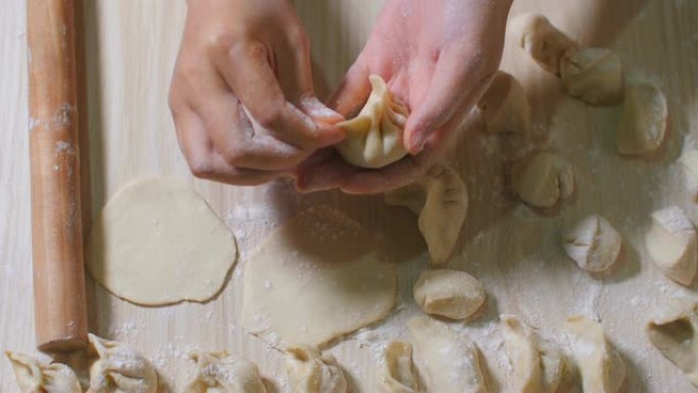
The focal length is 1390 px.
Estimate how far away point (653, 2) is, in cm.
93.5
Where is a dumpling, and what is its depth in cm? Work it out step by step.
Pixel: (436, 208)
Endpoints: (428, 170), (446, 261)
Apparent size = √((446 − 428)² + (261 − 170)²) = 93 px
Physical size ≈ 5.7 cm
Distance from the camera = focal length × physical size / apparent size = 1390 × 5.7 / 93 = 85.2 cm
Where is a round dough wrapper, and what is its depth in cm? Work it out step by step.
Pixel: (160, 244)
Endpoints: (91, 233), (236, 257)
Apparent size = √((236 − 91)² + (257 − 233)²) = 147 px
Physical size ≈ 9.1 cm
Distance from the camera = focal length × physical size / apparent size = 1390 × 9.1 / 147 = 86.0 cm
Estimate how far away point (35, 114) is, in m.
0.872
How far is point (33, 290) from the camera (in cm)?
85.7
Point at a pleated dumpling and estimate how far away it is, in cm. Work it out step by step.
Pixel: (376, 130)
Endpoints: (363, 166), (387, 85)
Apparent size = √((387 − 363)² + (166 − 85)²) = 84 px
Physical size ≈ 4.9 cm
Distance from the camera = focal length × physical size / apparent size = 1390 × 4.9 / 84 = 81.1 cm
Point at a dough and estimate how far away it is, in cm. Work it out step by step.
Pixel: (315, 280)
Endpoints: (244, 306), (383, 257)
Apparent size = √((383 − 244)² + (306 − 257)²) = 147 px
Physical size ≈ 9.1 cm
Distance from the camera = focal length × physical size / apparent size = 1390 × 9.1 / 147 = 86.0 cm
